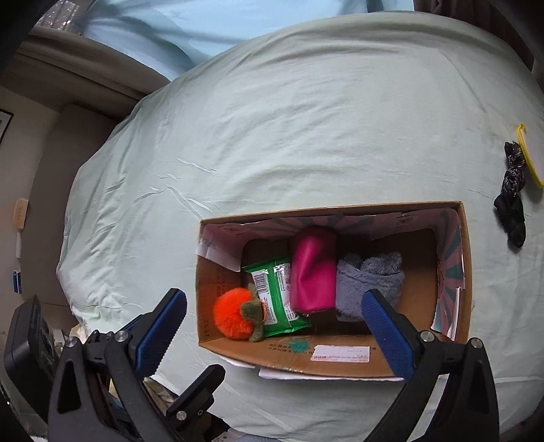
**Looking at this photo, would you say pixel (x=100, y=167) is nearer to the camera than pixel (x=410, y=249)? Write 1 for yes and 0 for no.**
0

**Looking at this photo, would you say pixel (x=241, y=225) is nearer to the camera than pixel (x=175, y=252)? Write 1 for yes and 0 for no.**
1

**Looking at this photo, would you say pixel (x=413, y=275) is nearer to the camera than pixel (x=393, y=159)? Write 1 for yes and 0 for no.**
1

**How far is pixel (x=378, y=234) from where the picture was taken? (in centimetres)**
24

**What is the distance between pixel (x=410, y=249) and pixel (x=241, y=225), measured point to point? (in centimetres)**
22

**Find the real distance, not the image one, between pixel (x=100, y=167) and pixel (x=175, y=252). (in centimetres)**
67

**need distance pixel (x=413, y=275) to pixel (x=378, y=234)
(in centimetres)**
8

